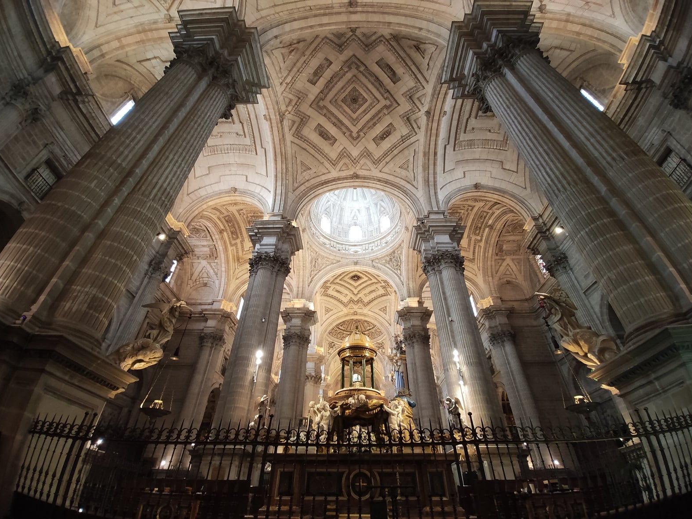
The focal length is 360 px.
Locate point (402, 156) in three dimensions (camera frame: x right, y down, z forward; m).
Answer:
(2.77, -5.03, 17.60)

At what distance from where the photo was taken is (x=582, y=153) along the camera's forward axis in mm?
6578

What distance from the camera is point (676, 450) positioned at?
3.93m

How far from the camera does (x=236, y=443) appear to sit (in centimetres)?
469

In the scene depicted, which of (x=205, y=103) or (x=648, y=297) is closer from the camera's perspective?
(x=648, y=297)

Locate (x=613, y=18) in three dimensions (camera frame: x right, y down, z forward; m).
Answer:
(7.69, -6.93, 10.37)

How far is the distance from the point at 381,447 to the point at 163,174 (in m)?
6.06

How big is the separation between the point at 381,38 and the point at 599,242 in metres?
12.4

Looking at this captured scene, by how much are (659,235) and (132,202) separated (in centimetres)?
844

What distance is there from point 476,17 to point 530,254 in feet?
48.7

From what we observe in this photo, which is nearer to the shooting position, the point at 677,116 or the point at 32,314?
the point at 32,314

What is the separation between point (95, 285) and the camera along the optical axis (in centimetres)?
534

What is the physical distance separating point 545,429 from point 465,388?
232 inches

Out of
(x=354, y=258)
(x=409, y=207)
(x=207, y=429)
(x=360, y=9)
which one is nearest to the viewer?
(x=207, y=429)

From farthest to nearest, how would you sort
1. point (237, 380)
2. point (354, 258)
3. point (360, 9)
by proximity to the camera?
point (354, 258)
point (360, 9)
point (237, 380)

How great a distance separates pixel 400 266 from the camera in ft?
75.4

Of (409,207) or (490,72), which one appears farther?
(409,207)

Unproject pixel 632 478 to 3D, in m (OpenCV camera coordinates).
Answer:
(3.55, 2.71, 4.47)

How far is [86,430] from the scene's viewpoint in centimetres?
442

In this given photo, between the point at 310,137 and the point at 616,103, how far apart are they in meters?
11.8

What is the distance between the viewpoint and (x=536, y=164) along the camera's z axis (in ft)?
23.5

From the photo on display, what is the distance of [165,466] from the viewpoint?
1503cm

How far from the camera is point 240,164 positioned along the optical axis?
17.0m
